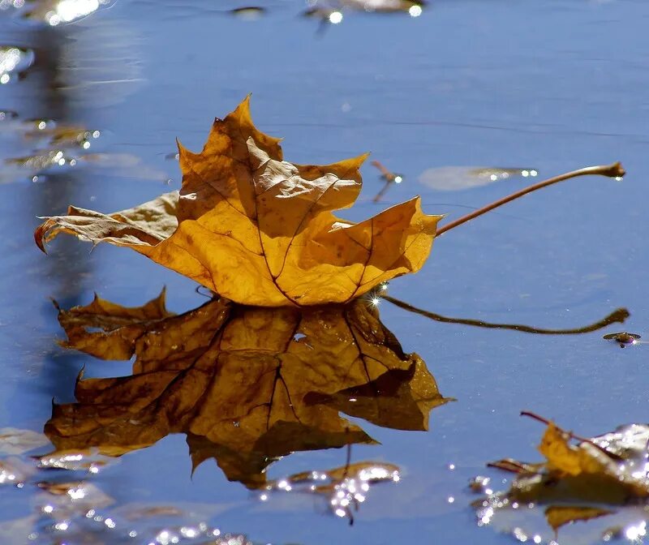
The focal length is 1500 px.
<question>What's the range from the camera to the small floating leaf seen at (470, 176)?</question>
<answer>around 50.6 cm</answer>
